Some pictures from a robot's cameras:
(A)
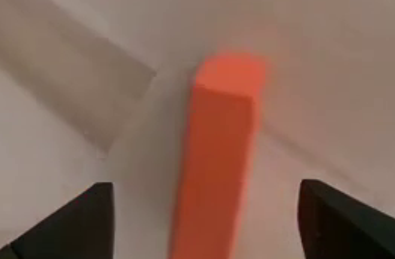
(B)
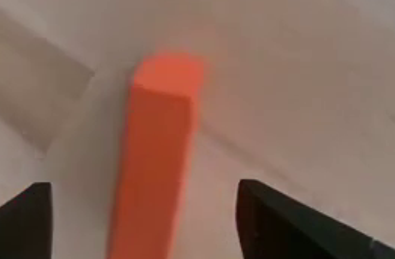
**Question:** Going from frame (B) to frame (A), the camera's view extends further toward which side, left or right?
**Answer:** left

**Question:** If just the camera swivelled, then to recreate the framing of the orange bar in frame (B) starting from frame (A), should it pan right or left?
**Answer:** right

